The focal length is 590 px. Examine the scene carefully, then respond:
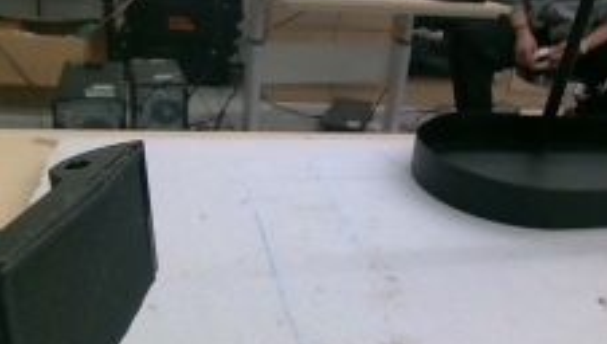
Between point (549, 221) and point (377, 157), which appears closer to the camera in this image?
point (549, 221)

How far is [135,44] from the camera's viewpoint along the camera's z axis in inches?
106.50

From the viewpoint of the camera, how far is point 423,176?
41.8 cm

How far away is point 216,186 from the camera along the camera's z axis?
40.4cm

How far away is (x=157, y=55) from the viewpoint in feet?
8.97

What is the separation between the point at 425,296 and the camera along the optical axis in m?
0.30

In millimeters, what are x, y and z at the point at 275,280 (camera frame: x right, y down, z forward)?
(-14, 56, 306)

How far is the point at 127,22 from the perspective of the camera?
2.67m

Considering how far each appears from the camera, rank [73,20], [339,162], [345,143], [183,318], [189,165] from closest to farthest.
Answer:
[183,318]
[189,165]
[339,162]
[345,143]
[73,20]

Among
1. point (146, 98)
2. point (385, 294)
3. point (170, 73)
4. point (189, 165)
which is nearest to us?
point (385, 294)

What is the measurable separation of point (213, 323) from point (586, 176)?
352 millimetres

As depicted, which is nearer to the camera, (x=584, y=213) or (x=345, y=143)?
(x=584, y=213)

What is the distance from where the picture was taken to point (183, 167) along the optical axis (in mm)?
428

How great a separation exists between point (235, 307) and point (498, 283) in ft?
0.47

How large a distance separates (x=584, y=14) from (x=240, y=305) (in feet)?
1.24

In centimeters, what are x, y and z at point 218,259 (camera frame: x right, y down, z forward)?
(-4.4, 4.6, 32.0)

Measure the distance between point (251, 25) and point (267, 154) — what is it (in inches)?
59.79

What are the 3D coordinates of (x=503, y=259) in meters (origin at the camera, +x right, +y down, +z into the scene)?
(0.119, 0.052, 0.340)

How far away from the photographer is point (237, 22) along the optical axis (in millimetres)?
2715

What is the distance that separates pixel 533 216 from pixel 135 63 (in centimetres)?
175.9

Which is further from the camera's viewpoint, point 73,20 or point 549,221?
point 73,20

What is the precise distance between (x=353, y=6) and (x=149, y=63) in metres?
0.77

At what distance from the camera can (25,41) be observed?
90.69 inches
